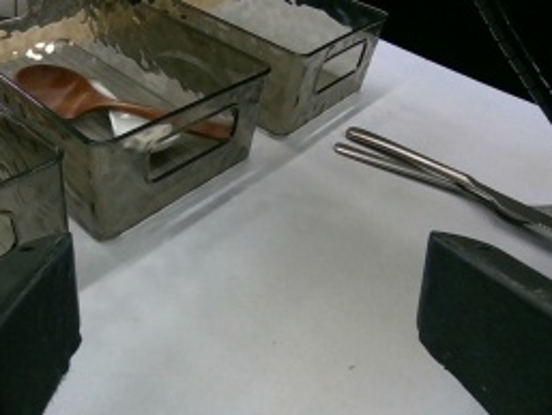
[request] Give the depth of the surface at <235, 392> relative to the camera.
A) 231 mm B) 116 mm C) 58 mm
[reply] A
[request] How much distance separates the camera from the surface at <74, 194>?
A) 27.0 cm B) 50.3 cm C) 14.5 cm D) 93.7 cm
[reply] A
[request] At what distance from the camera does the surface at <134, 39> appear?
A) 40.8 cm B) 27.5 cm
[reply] A
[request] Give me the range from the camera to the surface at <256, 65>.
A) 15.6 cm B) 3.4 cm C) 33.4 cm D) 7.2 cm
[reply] C
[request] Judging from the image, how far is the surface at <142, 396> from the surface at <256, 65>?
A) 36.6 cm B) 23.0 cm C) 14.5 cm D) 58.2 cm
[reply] B
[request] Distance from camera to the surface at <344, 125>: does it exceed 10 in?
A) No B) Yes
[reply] B
